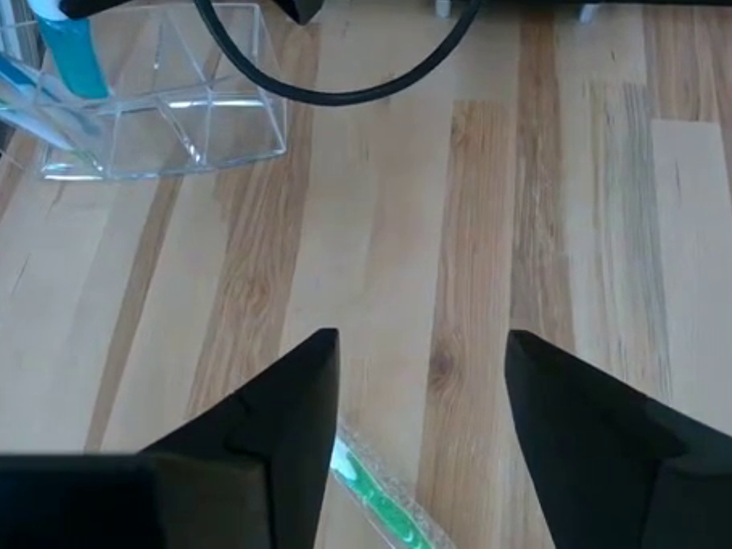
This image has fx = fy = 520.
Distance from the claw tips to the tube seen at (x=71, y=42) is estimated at 25 centimeters.
